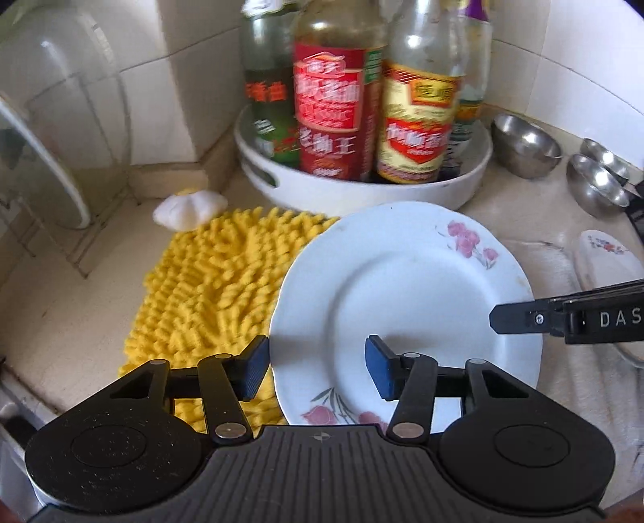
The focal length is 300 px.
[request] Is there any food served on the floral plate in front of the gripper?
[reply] No, it is empty.
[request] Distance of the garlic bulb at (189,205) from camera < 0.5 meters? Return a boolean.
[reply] true
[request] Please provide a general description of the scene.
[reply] A black two-fingered gripper is positioned over a kitchen counter, facing a white plate decorated with pink flowers. Behind the plate are a shaggy yellow mat, a garlic bulb, and a white round tray holding several glass bottles. Small metal bowls stand to the right, and white tiles cover the wall.
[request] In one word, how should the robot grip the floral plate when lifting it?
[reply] Gently
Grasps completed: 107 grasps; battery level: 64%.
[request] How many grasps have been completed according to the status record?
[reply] 107 grasps
